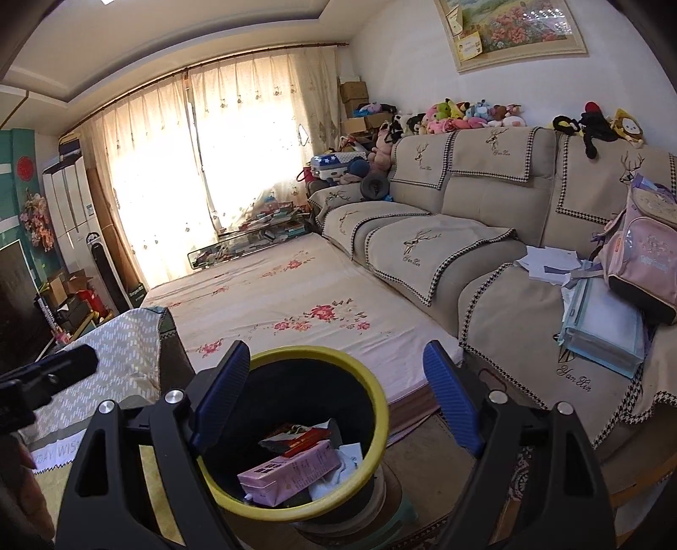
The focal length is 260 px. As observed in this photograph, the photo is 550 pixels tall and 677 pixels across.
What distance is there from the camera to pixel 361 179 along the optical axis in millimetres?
2130

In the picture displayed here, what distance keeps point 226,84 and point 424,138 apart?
81.68 inches

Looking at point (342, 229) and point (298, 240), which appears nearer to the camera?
point (342, 229)

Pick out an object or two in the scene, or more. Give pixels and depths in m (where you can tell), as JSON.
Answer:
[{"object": "beige sofa", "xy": [465, 237], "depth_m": 0.988}, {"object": "pink backpack", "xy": [647, 254]}, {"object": "wrapper", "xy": [302, 438], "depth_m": 0.283}]

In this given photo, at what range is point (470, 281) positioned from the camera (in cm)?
82.2

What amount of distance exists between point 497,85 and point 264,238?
234.6 centimetres

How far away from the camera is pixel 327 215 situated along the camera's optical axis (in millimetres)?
2049

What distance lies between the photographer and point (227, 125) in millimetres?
2189

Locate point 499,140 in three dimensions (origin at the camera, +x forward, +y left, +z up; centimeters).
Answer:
(103.4, -86.0, 71.7)

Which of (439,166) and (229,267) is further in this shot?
(229,267)

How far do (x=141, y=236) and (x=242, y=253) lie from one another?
124.4cm

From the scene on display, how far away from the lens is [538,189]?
885 mm

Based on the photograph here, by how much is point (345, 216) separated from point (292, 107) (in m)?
1.646

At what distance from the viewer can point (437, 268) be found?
90.8 cm

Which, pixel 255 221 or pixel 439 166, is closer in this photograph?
pixel 439 166

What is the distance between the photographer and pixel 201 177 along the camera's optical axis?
2.303 metres

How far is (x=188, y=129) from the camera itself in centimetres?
205.4

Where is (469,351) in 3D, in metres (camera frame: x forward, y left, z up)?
(0.773, -0.452, -0.254)
